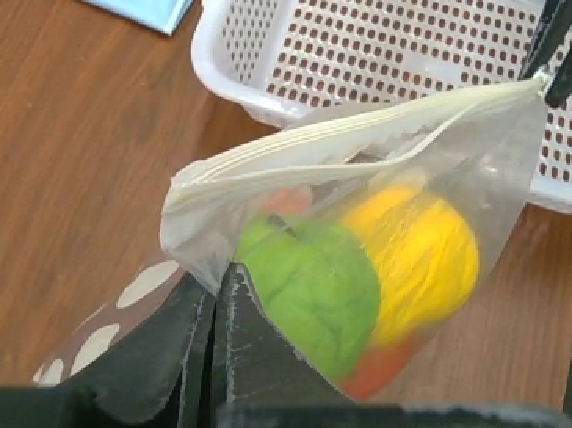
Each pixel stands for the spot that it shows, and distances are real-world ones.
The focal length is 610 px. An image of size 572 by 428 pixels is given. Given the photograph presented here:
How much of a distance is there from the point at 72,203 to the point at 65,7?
18.5 cm

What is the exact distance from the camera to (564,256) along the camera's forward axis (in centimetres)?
48.2

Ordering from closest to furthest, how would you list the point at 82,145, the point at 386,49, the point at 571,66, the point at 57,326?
the point at 571,66, the point at 57,326, the point at 82,145, the point at 386,49

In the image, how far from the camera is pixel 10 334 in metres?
0.432

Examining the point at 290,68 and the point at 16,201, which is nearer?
the point at 16,201

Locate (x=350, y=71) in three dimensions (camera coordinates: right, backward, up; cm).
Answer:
(5.4, -51.0, 12.0)

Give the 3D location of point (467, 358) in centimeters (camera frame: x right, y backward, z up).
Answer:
(13.0, -45.3, -10.3)

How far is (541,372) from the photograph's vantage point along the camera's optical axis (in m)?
0.454

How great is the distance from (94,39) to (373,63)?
0.241 meters

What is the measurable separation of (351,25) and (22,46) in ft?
0.936

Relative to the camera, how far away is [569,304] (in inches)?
18.51

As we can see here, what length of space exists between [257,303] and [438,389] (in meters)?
0.361

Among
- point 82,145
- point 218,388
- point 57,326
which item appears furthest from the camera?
point 82,145

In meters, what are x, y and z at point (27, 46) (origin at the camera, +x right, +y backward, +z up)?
(-0.223, -0.505, 0.144)

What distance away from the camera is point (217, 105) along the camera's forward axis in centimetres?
50.1

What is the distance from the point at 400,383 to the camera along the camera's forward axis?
1.449ft

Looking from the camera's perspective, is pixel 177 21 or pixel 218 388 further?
pixel 177 21

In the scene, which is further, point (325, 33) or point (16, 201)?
point (325, 33)

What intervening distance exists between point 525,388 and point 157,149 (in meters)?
0.326

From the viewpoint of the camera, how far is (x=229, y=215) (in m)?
0.146

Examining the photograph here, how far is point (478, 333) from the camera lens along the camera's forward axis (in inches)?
18.04

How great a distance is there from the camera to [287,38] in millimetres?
518

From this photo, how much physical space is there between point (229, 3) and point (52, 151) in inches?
7.34
